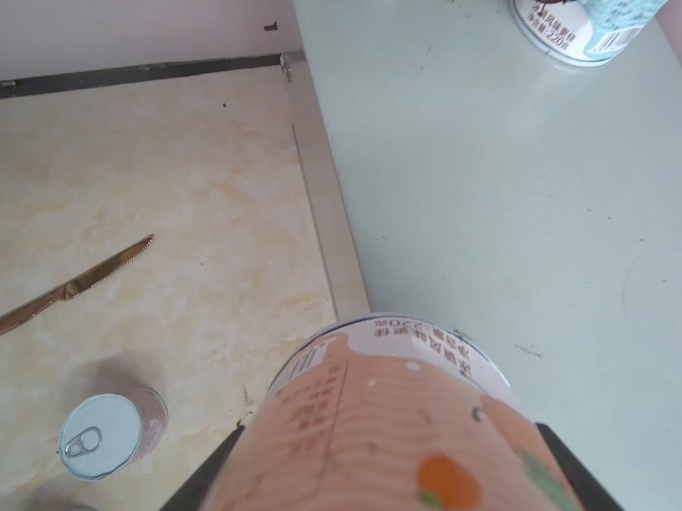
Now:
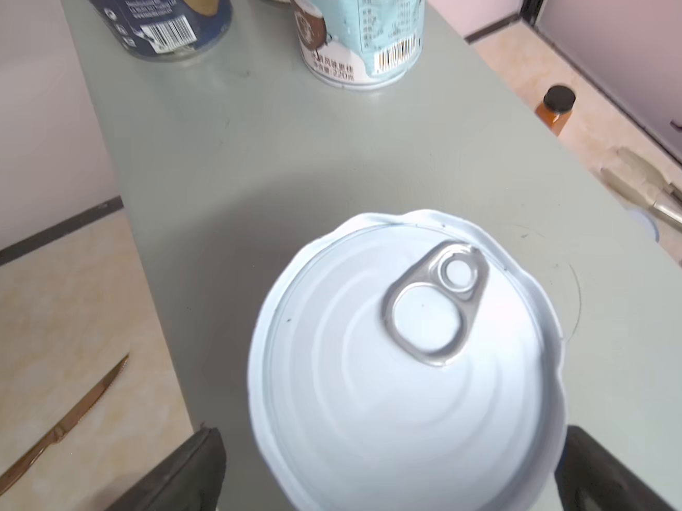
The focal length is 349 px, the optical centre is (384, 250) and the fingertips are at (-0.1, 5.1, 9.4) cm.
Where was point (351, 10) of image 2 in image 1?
out of view
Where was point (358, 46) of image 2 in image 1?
[601, 19]
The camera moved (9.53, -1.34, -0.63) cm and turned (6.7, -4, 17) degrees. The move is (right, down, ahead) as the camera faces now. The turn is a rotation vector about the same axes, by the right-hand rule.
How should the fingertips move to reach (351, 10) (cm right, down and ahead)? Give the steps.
In image 1: out of view, so can't triangulate
Depth by eye: about 16.2 cm
Right of the camera: about -1.5 cm
Down from the camera: about -10.5 cm
From the fingertips = (right, down, depth) - fingertips = (-1.5, -10.5, 16.2) - (-0.1, 5.1, 9.4) = (-1.4, -15.6, 6.8) cm
Between the fingers? no
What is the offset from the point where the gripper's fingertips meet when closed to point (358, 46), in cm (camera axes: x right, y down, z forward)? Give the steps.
In image 1: (601, 19)
Lens distortion: small
Without the rotation = (601, 19) rotated by (-6.7, 4, -17) degrees = (548, 13)
Shift in x = 548 - 358 = 190 px
Pixels from centre = 548 - 384 = 164 px
Depth = (focal length * move right - pixels from centre * move ahead) / shift = (349 * 9.53 - 164 * (-0.63)) / 190 = (3325.97 - (-103.32)) / 190 = 3429.29 / 190 = 18.0 cm
Right of the camera: about -1.3 cm
Down from the camera: about -9.8 cm
From the fingertips = (right, down, depth) - fingertips = (-1.3, -9.8, 18.0) - (-0.1, 5.1, 9.4) = (-1.2, -14.9, 8.6) cm
Between the fingers? no
